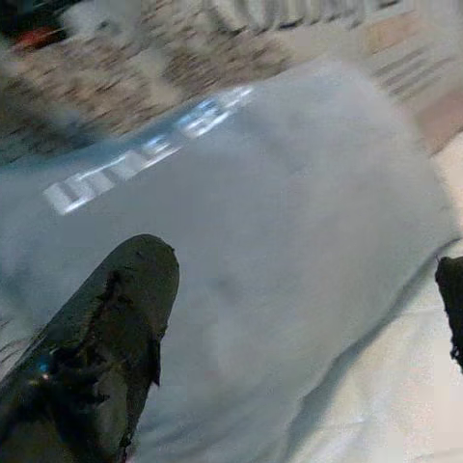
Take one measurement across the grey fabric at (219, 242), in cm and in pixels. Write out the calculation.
Physical span ≈ 23.4 cm
Endpoints: (176, 114), (286, 437)
Apparent span = √((286 − 176)² + (437 − 114)²) = 341 px
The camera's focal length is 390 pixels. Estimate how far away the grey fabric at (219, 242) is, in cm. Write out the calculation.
Depth = focal length × physical span ÷ apparent span = 390 × 23.4 ÷ 341 = 26.8 cm
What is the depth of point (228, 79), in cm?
40.4
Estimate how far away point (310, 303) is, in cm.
26.5
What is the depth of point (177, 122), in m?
0.262
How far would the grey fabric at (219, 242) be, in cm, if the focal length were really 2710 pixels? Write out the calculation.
Depth = focal length × physical span ÷ apparent span = 2710 × 23.4 ÷ 341 = 186.0 cm
